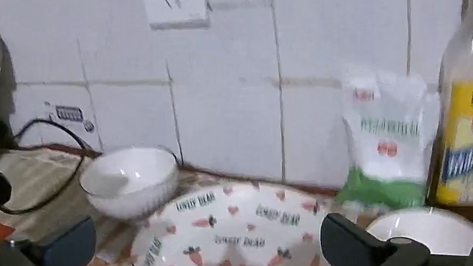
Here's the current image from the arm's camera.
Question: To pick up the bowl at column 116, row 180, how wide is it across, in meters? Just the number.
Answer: 0.117

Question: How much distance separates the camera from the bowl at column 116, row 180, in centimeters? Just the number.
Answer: 50.3

